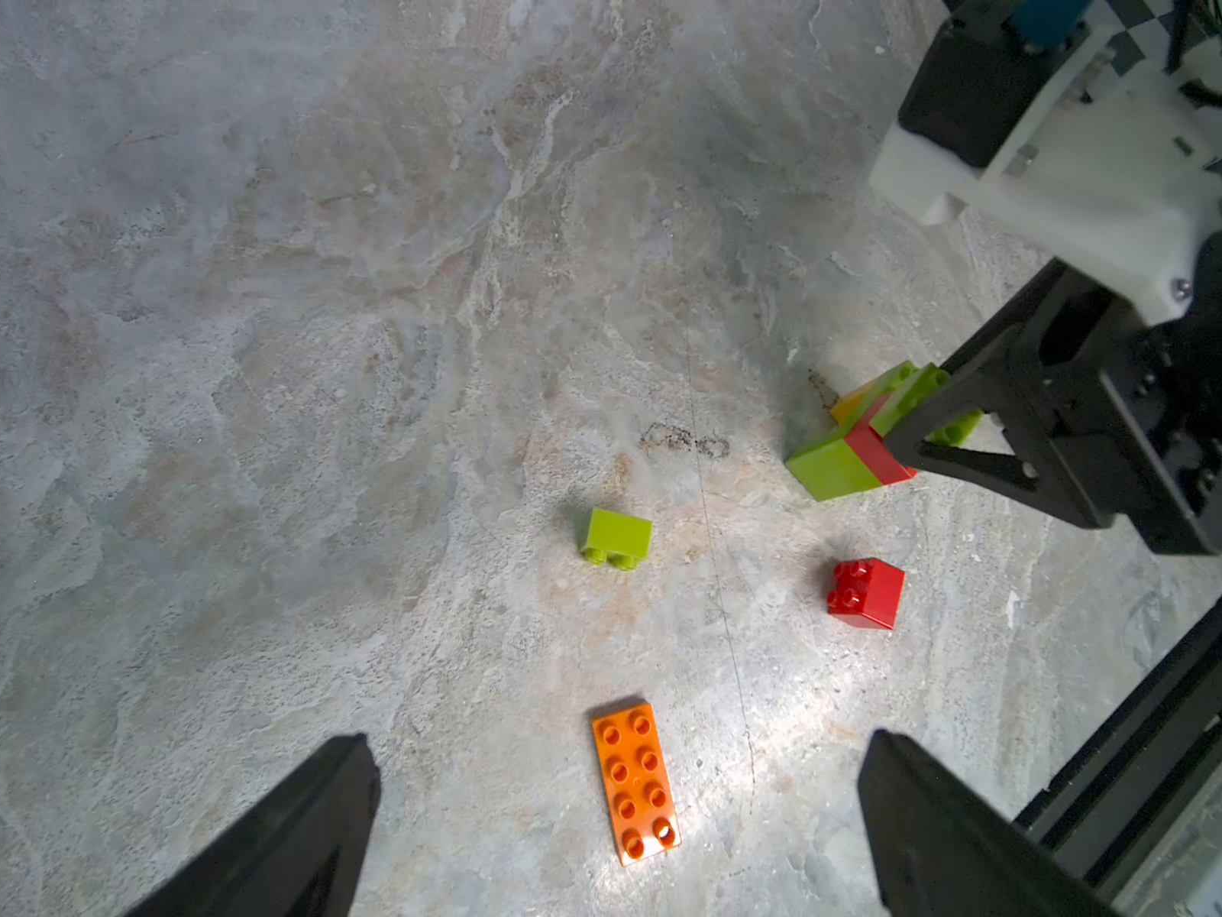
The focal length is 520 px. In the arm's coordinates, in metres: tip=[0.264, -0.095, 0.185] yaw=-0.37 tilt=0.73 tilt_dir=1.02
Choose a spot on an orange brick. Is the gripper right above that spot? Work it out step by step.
Orange brick: pixel (632, 762)
Where the gripper would land: (560, 659)
Offset right in the picture ≈ 0.036 m
Offset up in the picture ≈ -0.045 m
Picture right, in the arm's axes = (cos(yaw), sin(yaw)) = (cos(-0.37), sin(-0.37)) = (0.932, -0.362)
Picture up, in the arm's axes = (-sin(yaw), cos(yaw)) = (0.362, 0.932)
Move = offset right * picture right + offset up * picture up = 0.036 * (0.932, -0.362) + (-0.045) * (0.362, 0.932) = (0.017, -0.055) m
Goal = tip + move = (0.264, -0.095) + (0.017, -0.055) = (0.281, -0.150) m
Distance to move = sqrt(0.017^2 + (-0.055)^2) = 0.058 m
Lined up (within 0.02 m)? 0.058 >= 0.02, so no
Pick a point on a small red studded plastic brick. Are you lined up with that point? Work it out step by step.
Small red studded plastic brick: pixel (865, 594)
Where the gripper would land: (560, 659)
Offset right in the picture ≈ 0.162 m
Offset up in the picture ≈ 0.031 m
Picture right, in the arm's axes = (cos(yaw), sin(yaw)) = (cos(-0.37), sin(-0.37)) = (0.932, -0.362)
Picture up, in the arm's axes = (-sin(yaw), cos(yaw)) = (0.362, 0.932)
Move = offset right * picture right + offset up * picture up = 0.162 * (0.932, -0.362) + 0.031 * (0.362, 0.932) = (0.162, -0.030) m
Goal = tip + move = (0.264, -0.095) + (0.162, -0.030) = (0.426, -0.125) m
Distance to move = sqrt(0.162^2 + (-0.030)^2) = 0.165 m
Lined up (within 0.02 m)? 0.165 >= 0.02, so no
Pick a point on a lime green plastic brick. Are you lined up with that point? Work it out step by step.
Lime green plastic brick: pixel (616, 542)
Where the gripper would land: (560, 659)
Offset right in the picture ≈ 0.025 m
Offset up in the picture ≈ 0.055 m
Picture right, in the arm's axes = (cos(yaw), sin(yaw)) = (cos(-0.37), sin(-0.37)) = (0.932, -0.362)
Picture up, in the arm's axes = (-sin(yaw), cos(yaw)) = (0.362, 0.932)
Move = offset right * picture right + offset up * picture up = 0.025 * (0.932, -0.362) + 0.055 * (0.362, 0.932) = (0.043, 0.042) m
Goal = tip + move = (0.264, -0.095) + (0.043, 0.042) = (0.307, -0.053) m
Distance to move = sqrt(0.043^2 + 0.042^2) = 0.060 m
Lined up (within 0.02 m)? 0.060 >= 0.02, so no
